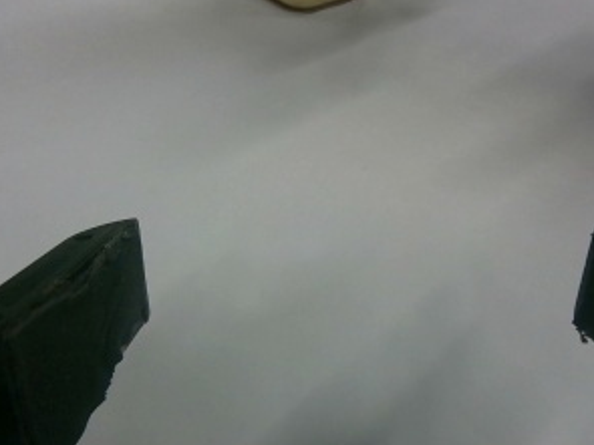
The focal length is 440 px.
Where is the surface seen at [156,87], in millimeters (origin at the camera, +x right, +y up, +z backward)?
(-78, 75, -246)

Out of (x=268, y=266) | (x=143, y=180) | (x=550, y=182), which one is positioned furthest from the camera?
(x=550, y=182)

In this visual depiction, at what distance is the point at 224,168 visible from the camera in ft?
0.688

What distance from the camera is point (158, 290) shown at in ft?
0.543

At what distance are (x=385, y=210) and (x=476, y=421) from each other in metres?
0.094

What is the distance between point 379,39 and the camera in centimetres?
30.0

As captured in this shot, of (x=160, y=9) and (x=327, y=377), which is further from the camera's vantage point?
(x=160, y=9)

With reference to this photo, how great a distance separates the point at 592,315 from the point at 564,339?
99 mm

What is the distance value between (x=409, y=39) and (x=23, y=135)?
24.5cm

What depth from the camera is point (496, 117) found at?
253mm

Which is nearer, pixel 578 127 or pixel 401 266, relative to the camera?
pixel 401 266

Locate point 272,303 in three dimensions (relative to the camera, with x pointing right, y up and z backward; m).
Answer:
(-0.009, -0.030, -0.166)

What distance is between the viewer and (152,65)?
0.847 feet

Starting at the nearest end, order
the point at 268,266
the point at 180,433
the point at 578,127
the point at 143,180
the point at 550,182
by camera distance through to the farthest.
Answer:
the point at 180,433, the point at 268,266, the point at 143,180, the point at 550,182, the point at 578,127

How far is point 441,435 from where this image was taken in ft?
0.458

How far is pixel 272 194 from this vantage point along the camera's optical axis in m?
0.201

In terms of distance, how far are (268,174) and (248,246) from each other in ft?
0.143

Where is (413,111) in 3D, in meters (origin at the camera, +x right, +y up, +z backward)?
(0.068, 0.064, -0.251)

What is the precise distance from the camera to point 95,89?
239 mm

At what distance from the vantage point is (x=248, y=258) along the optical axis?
178mm

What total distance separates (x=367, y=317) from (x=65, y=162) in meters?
0.152

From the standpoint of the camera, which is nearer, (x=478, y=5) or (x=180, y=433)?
(x=180, y=433)

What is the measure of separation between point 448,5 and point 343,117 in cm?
18.5
